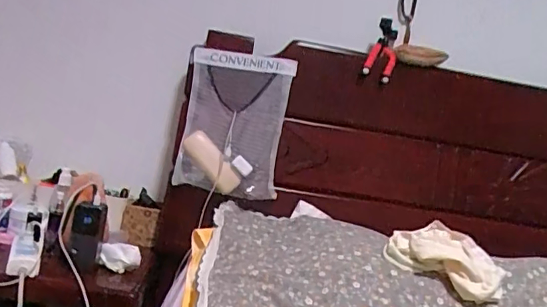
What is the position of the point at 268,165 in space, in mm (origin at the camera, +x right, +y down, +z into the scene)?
(-12, 29, 1250)

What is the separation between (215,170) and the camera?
3.998ft

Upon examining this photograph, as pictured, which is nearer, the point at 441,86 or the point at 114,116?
the point at 441,86

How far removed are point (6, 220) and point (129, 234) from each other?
283 mm

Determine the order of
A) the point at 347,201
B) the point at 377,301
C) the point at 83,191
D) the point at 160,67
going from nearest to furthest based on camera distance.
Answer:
the point at 377,301, the point at 83,191, the point at 347,201, the point at 160,67

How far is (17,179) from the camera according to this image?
126.5 cm

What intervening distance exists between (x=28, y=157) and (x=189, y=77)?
0.48 m

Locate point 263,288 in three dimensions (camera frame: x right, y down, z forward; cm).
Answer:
(-1.6, 22.9, 85.1)

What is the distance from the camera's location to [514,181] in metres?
1.29

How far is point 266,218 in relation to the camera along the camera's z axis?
3.896ft

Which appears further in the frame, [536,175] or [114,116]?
[114,116]

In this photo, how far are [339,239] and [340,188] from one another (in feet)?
0.96

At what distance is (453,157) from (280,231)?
0.52m

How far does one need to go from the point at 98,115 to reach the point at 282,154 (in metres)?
0.65

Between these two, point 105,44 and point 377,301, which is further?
point 105,44

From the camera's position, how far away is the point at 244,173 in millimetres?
1223

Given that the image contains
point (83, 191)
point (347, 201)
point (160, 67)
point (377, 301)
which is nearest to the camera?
point (377, 301)

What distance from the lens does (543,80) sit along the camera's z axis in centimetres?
178.7

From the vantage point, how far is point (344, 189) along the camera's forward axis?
1.28 m

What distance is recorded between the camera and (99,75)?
60.87 inches

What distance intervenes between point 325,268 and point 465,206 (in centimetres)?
56.2

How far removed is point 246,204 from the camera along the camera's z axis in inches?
48.03

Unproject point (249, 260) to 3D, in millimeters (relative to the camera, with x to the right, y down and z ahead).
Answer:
(-48, 210, 977)
